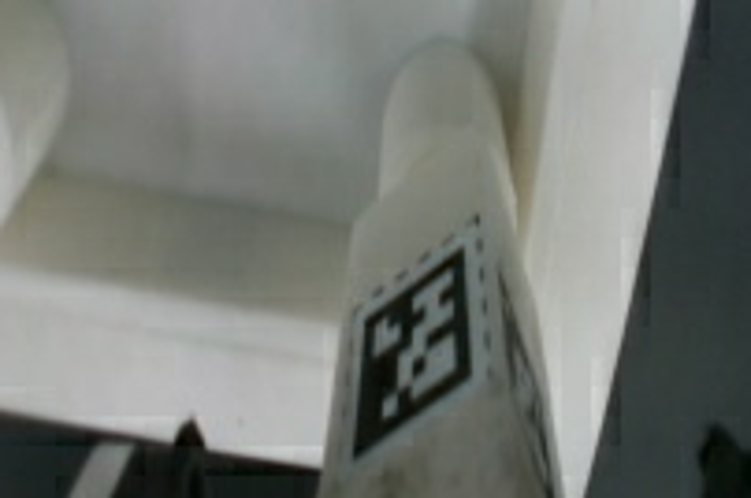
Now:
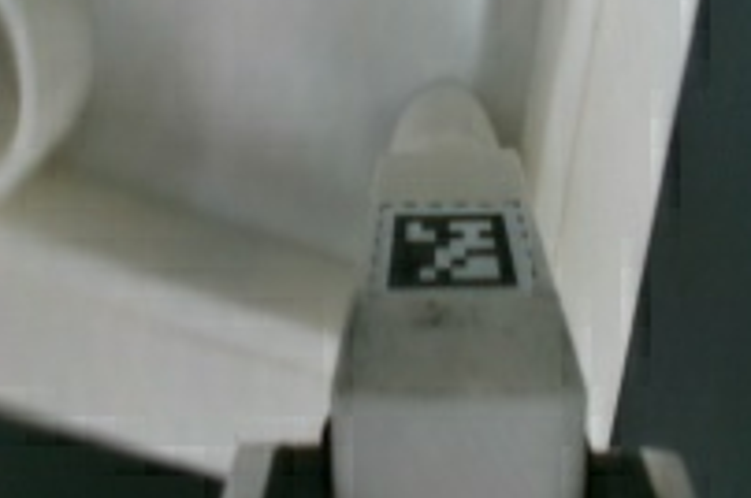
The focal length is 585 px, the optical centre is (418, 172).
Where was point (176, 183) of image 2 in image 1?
[166, 174]
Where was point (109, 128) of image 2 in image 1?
[92, 130]
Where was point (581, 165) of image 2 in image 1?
[581, 143]
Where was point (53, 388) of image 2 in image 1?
[64, 406]
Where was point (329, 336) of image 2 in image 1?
[330, 327]
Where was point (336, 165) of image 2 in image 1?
[327, 136]
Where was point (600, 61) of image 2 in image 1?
[600, 38]
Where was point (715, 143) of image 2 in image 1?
[725, 61]
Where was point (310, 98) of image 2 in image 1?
[296, 74]
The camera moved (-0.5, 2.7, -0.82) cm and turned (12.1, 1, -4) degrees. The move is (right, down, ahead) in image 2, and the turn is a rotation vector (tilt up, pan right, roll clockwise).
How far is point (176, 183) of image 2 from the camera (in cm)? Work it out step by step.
Match in image 1: (166, 174)
Lens distortion: small
Corrected for the turn = (166, 174) rotated by (-12.1, -1, 4) degrees = (145, 281)
Shift in y = 281 − 183 = 98 px
Pixels from centre = 281 − 172 = 109 px
Depth = (focal length × move down − pixels from centre × move ahead) / shift = (585 × 2.7 − 109 × (-0.82)) / 98 = (1579.5 − (-89.38)) / 98 = 1668.88 / 98 = 17.0 cm
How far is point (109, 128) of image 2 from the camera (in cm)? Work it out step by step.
Match in image 1: (92, 130)
Lens distortion: small, but non-square pixels can throw off triangulation
Estimated depth ≈ 16.0 cm
